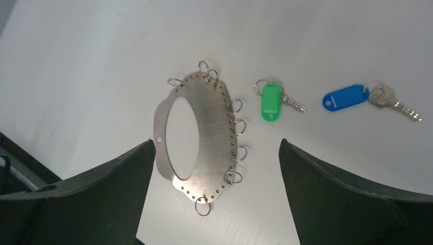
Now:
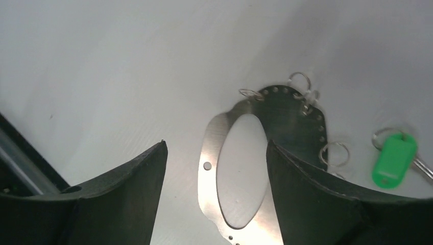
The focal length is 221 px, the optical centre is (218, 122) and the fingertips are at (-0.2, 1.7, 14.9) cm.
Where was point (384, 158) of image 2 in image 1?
[265, 101]
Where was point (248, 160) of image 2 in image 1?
[184, 128]
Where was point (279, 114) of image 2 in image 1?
[197, 92]
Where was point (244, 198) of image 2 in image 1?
[186, 156]
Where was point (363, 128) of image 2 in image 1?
[249, 85]
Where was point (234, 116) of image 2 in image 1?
[170, 101]
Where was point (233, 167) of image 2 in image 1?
[176, 135]
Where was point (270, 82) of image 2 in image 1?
[188, 73]
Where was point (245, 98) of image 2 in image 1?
[174, 87]
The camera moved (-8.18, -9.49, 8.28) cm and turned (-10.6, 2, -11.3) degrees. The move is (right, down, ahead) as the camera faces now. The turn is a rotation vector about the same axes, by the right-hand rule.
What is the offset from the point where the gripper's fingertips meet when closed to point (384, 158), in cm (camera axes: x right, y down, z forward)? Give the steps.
Match in image 1: (265, 101)
Lens distortion: small
Without the rotation = (265, 101) rotated by (10.6, -2, 11.3) degrees = (266, 68)
Shift in x = 266 − 384 = -118 px
Pixels from centre = 266 − 218 = 48 px
Depth = (focal length × move right − pixels from centre × move ahead) / shift = (221 × (-8.18) − 48 × 8.28) / (-118) = (-1807.78 − 397.44) / (-118) = -2205.22 / (-118) = 18.7 cm
Right of the camera ≈ 14.3 cm
Down from the camera ≈ 3.1 cm
Offset = (right, down, depth) − fingertips = (14.3, 3.1, 18.7) − (-0.2, 1.7, 14.9) = (14.5, 1.4, 3.8) cm
Between the fingers? no
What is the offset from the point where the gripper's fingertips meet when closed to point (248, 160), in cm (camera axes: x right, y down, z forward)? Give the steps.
Match in image 1: (184, 128)
Lens distortion: small
Without the rotation = (184, 128) rotated by (10.6, -2, 11.3) degrees = (179, 79)
Shift in y = 79 − 160 = -81 px
Pixels from centre = 79 − 122 = -43 px
Depth = (focal length × move down − pixels from centre × move ahead) / shift = (221 × (-9.49) − (-43) × 8.28) / (-81) = (-2097.29 − (-356.04)) / (-81) = -1741.25 / (-81) = 21.5 cm
Right of the camera = (x − centre x) × depth / focal length = (248 − 218) × 21.5 / 221 = 2.9 cm
Down from the camera = (y − centre y) × depth / focal length = (160 − 122) × 21.5 / 221 = 3.7 cm
Offset = (right, down, depth) − fingertips = (2.9, 3.7, 21.5) − (-0.2, 1.7, 14.9) = (3.1, 2.0, 6.6) cm
Between the fingers? no
